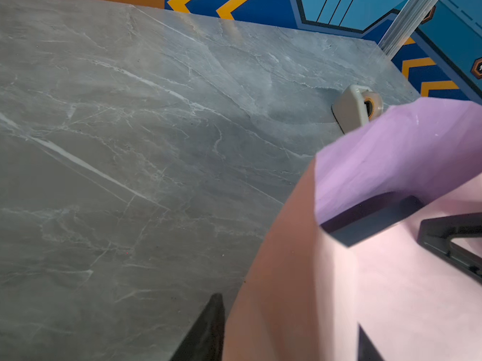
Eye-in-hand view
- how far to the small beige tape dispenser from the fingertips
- 33.2 cm
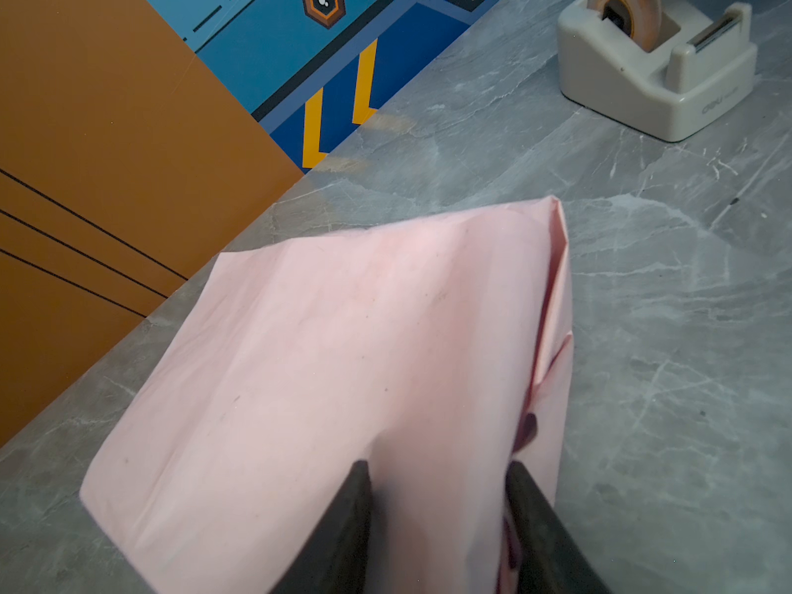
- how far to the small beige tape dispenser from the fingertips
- 23.3 cm
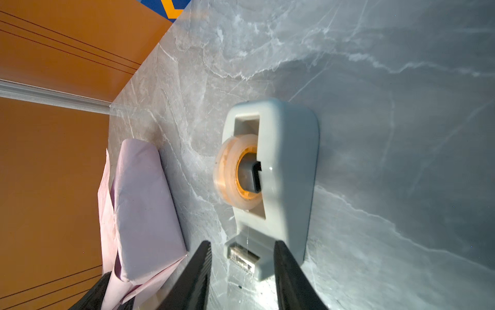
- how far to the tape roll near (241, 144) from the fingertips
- 5.6 cm
